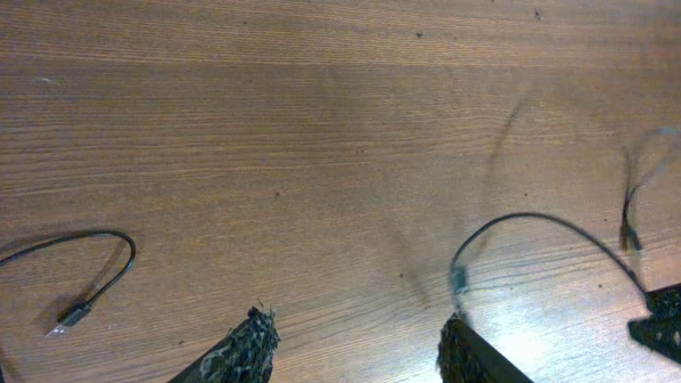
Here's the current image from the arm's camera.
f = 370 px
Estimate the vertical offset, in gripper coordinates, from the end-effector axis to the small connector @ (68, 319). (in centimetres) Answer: 13.3 centimeters down.
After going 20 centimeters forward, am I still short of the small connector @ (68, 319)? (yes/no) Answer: No.
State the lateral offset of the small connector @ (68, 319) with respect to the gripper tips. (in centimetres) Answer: 22.9 centimeters to the left.
